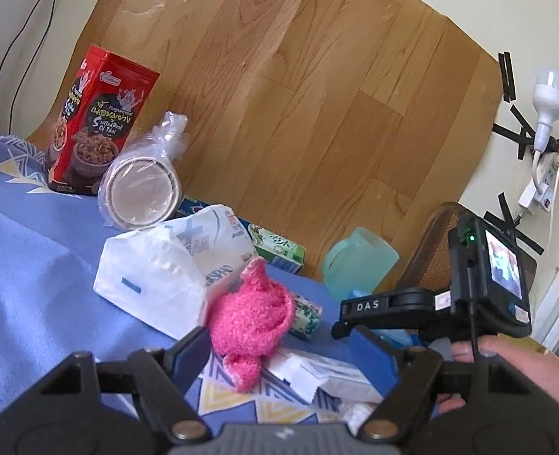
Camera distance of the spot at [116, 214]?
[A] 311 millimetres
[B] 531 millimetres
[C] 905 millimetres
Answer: [A] 311 millimetres
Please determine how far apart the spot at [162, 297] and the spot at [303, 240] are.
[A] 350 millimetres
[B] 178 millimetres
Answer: [A] 350 millimetres
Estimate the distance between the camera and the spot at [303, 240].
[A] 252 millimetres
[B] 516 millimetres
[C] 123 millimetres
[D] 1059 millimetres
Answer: [B] 516 millimetres
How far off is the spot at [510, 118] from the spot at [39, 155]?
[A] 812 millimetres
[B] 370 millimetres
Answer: [A] 812 millimetres
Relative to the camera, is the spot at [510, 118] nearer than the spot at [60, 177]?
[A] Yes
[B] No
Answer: [B] No
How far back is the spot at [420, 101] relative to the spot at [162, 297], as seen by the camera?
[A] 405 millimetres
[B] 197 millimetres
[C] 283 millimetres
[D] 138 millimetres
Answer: [C] 283 millimetres
